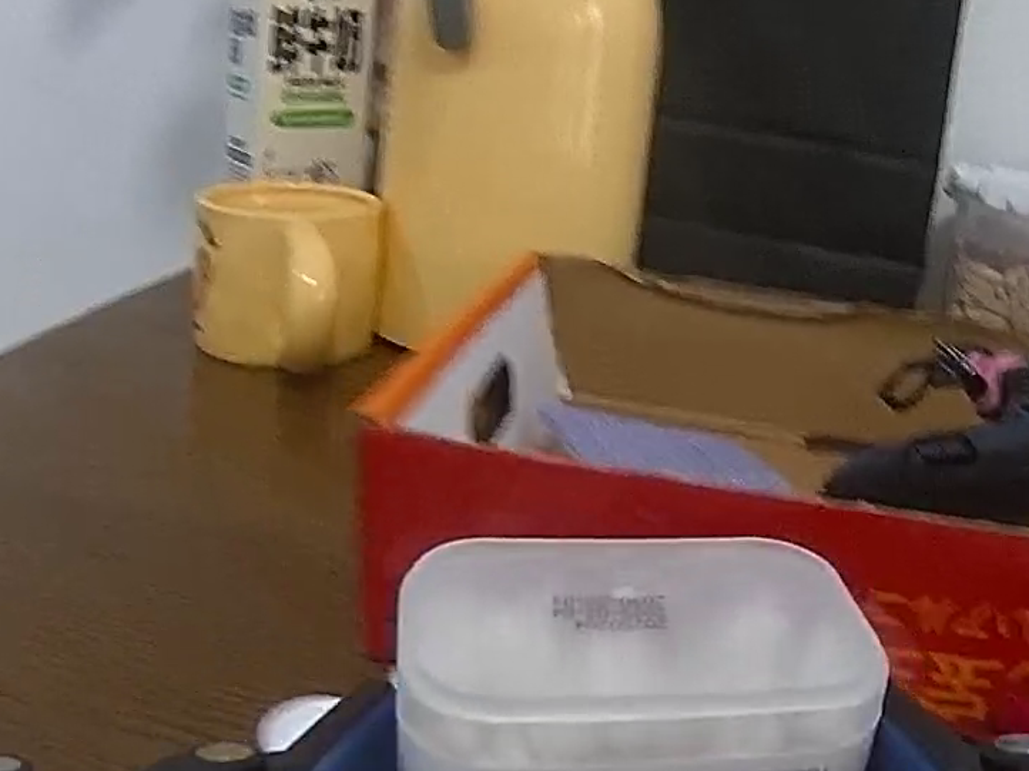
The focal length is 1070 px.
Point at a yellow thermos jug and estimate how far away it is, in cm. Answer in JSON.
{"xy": [528, 16], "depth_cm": 47.5}
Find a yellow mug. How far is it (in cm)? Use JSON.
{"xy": [290, 254], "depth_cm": 45.5}
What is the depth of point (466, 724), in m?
0.11
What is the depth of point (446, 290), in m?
0.52
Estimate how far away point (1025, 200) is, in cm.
57.6
